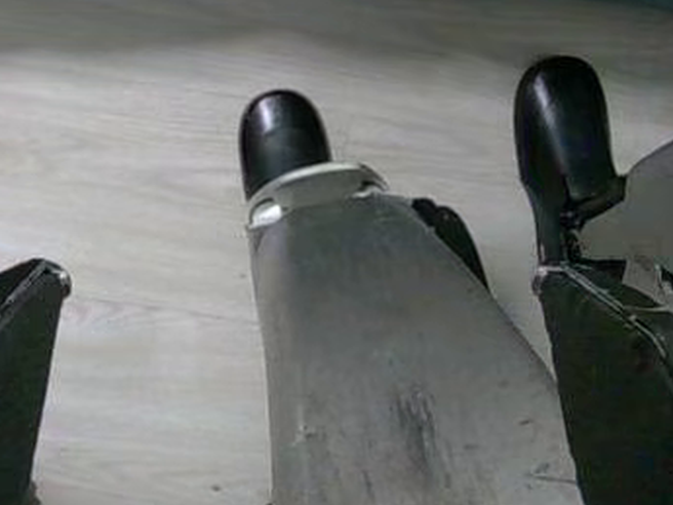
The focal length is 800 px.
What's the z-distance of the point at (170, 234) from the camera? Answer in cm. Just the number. 63.8
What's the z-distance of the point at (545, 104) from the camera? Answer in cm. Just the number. 60.8
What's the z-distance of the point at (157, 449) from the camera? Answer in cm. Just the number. 67.6
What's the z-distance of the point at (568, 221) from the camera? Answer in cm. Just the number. 57.1
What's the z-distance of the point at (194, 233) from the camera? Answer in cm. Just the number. 64.0
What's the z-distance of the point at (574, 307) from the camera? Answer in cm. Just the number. 10.7
